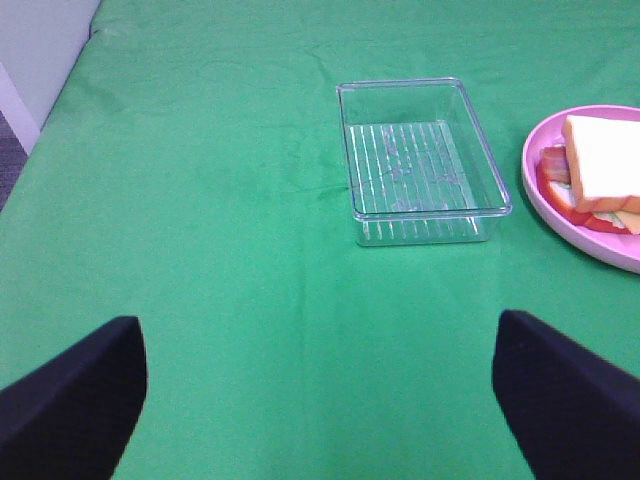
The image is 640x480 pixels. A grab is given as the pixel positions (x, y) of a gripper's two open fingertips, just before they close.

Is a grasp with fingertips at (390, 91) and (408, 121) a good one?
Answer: Yes

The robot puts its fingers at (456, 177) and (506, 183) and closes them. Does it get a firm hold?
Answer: Yes

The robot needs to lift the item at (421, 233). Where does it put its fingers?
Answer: [[448, 150], [490, 142]]

